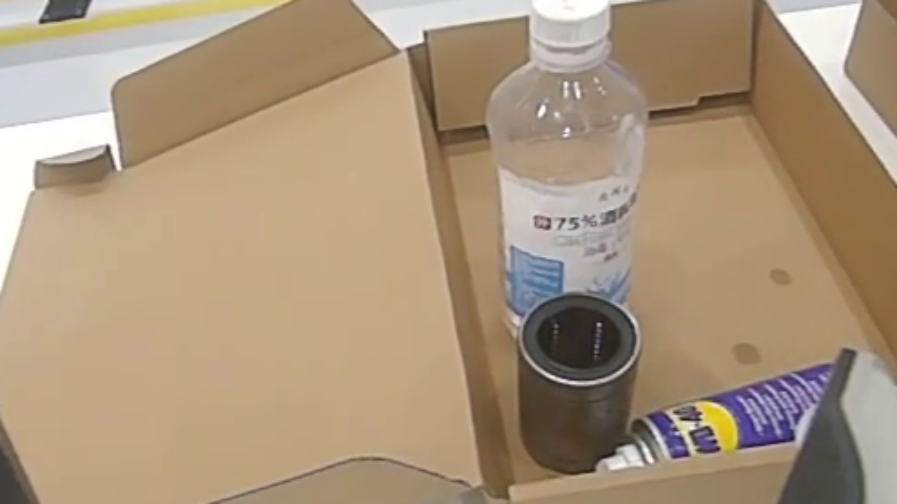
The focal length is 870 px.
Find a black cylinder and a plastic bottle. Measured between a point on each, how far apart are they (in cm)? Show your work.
Black cylinder: at (580, 347), depth ≈ 38.7 cm
Plastic bottle: at (564, 120), depth ≈ 34.2 cm
Offset in the image plane ≈ 9.3 cm
Depth offset = 38.7 - 34.2 = 4.5 cm
Distance = sqrt(offset in the image plane^2 + depth offset^2) = sqrt(9.3^2 + 4.5^2) = 10.3 cm
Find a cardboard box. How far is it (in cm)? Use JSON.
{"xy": [250, 339], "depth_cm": 41.9}
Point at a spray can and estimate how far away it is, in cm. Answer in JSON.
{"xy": [765, 412], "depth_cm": 35.7}
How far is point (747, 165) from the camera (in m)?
0.515
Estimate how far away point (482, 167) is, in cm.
54.1
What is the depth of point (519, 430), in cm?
41.7
